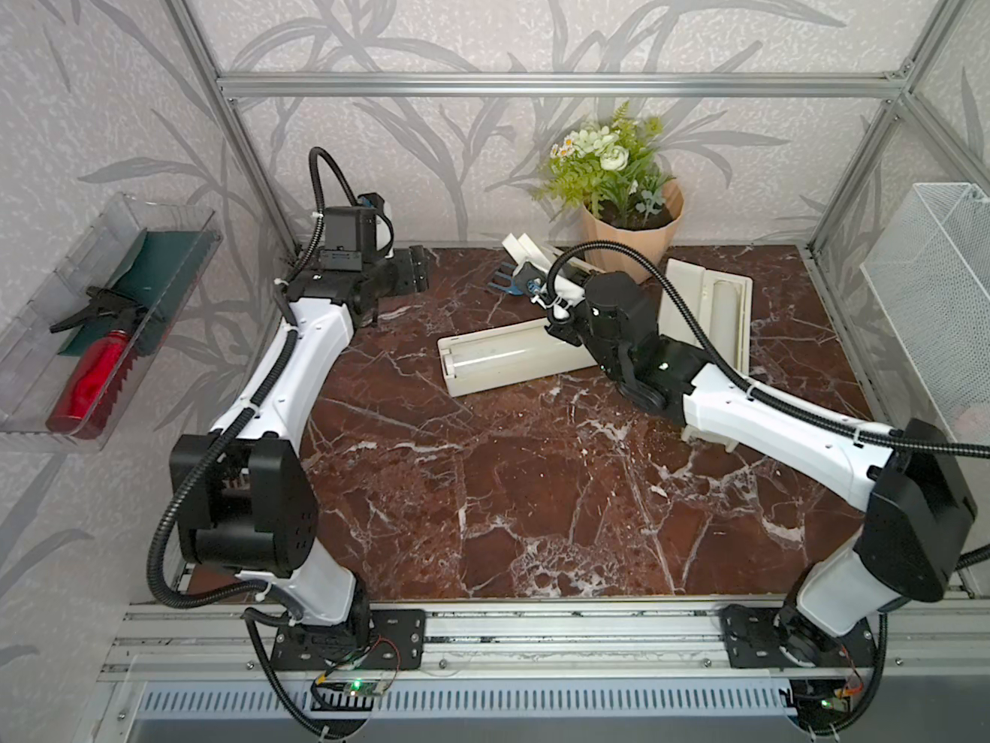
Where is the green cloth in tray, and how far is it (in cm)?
(161, 265), 77.8 cm
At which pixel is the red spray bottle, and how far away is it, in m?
(84, 400), 0.575 m
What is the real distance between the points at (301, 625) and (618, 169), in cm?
77.9
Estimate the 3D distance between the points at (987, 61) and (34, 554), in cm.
141.9
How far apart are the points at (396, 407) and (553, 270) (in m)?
0.498
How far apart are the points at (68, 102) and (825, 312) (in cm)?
127.9
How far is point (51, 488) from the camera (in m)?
0.663
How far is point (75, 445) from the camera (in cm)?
55.9
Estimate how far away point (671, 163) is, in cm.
112.0
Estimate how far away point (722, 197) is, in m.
1.188
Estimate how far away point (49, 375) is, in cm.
65.1
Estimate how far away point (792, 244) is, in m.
1.247
